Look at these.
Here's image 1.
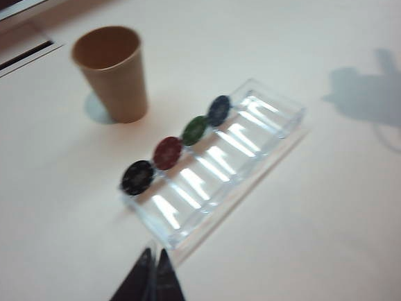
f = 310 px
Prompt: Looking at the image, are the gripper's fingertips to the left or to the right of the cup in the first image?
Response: right

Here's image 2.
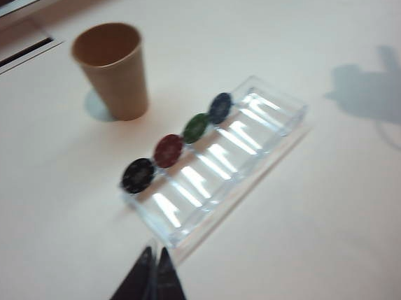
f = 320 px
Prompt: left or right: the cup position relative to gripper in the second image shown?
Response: left

